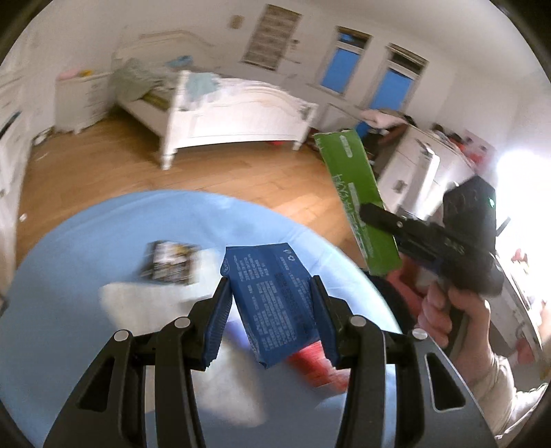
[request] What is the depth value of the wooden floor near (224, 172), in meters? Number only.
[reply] 1.589
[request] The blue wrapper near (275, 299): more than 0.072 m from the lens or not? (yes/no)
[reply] yes
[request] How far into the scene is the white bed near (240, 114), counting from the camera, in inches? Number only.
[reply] 61.5
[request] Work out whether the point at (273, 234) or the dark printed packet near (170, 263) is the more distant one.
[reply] point at (273, 234)
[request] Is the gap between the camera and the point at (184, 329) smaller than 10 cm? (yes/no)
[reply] yes
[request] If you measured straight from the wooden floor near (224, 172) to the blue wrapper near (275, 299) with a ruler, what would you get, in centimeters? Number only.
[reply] 160.3
